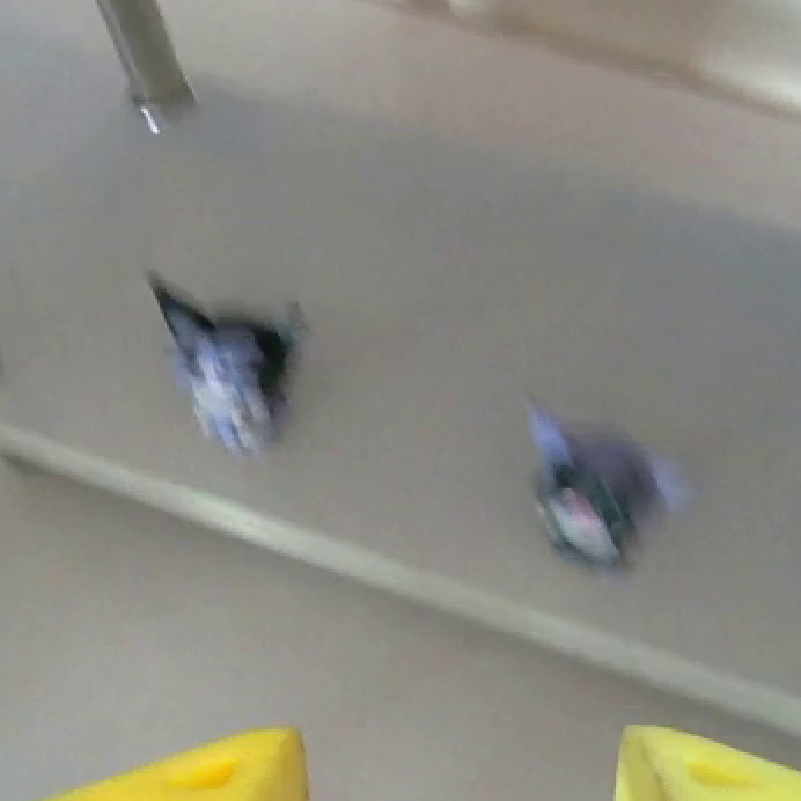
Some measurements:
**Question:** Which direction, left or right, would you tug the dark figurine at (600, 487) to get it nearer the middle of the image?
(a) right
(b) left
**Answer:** (b) left

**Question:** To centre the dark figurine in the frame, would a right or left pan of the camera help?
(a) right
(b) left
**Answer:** (a) right

